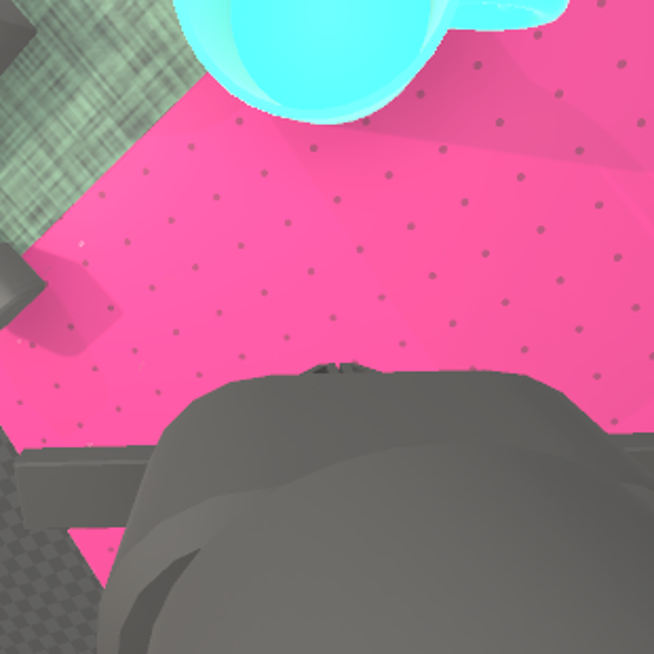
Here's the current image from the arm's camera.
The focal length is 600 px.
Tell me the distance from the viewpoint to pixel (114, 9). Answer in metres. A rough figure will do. 0.25 m
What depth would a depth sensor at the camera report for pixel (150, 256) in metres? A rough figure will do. 0.28 m
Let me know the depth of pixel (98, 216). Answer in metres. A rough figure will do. 0.28 m
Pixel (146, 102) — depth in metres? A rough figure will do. 0.26 m
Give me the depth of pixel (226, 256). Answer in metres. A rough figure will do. 0.28 m
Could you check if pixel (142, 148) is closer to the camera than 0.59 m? yes
